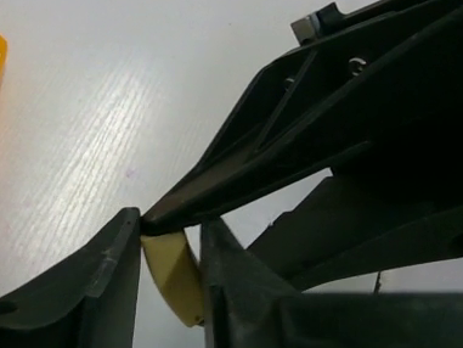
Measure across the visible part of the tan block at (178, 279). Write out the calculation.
Actual size ~ 3.0 cm
Opposite edges: (161, 235), (197, 325)
Apparent size = sqrt((197 - 161)**2 + (325 - 235)**2) = 97 px
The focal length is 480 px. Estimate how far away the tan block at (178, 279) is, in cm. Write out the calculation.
Distance = focal length * actual size / apparent size = 480 * 3.0 / 97 = 14.8 cm
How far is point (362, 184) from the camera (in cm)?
16.0
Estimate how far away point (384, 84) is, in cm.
11.0
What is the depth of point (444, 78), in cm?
10.5
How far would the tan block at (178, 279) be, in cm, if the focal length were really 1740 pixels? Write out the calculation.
Distance = focal length * actual size / apparent size = 1740 * 3.0 / 97 = 53.8 cm
